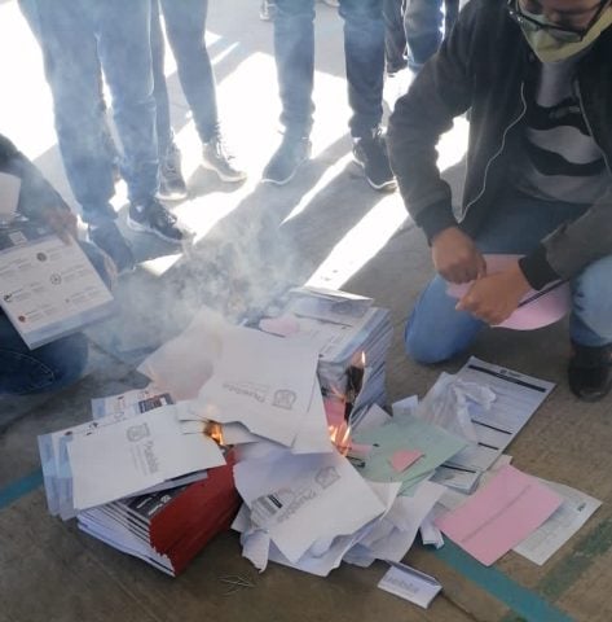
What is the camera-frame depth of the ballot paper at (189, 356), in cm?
166.4
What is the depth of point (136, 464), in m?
1.40
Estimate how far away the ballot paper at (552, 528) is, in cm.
141.5
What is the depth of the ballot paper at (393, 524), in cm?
139.9
